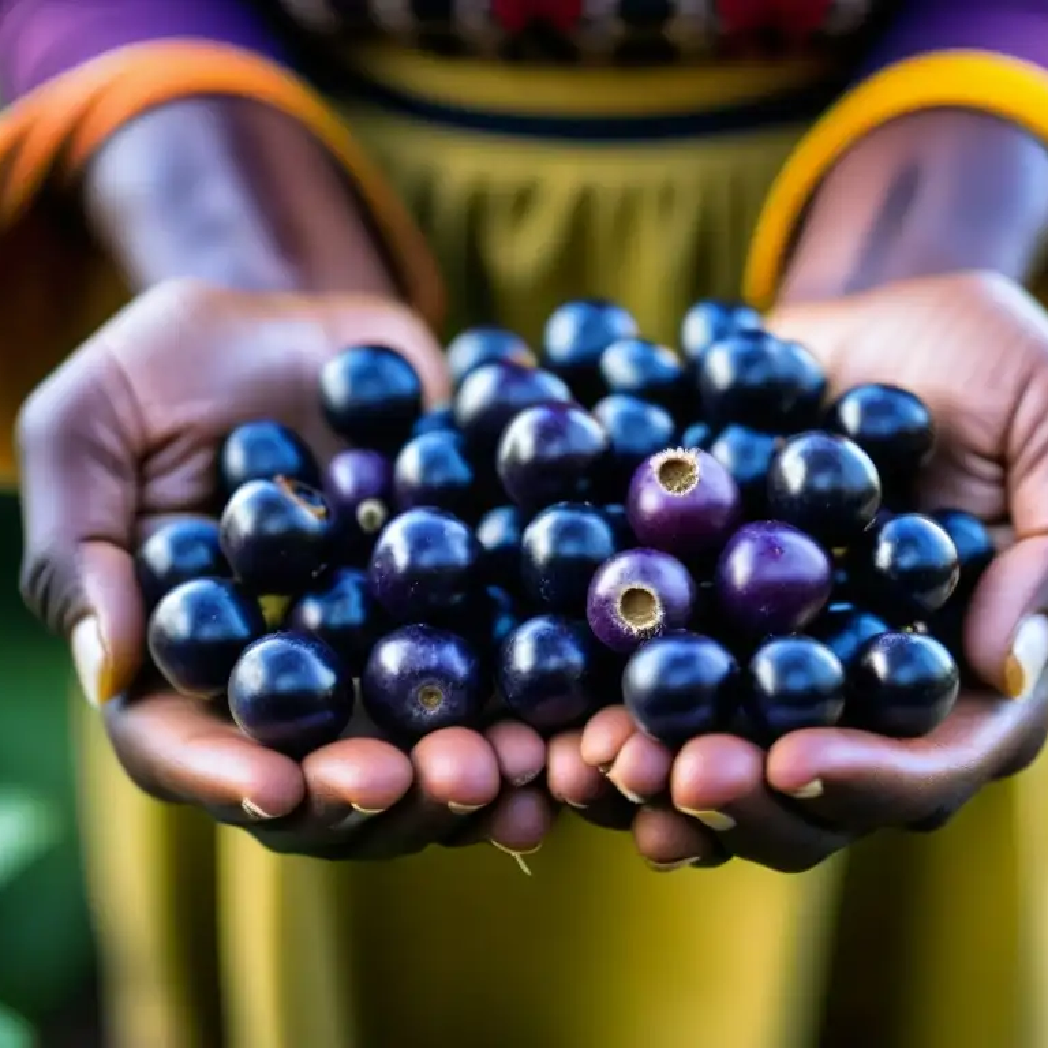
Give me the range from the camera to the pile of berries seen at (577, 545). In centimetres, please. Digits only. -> 46.3
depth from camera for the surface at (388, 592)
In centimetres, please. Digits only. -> 46.4
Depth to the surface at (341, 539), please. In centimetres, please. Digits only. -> 49.2
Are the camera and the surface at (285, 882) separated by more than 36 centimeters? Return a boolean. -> true
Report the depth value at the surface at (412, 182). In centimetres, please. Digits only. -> 55.2
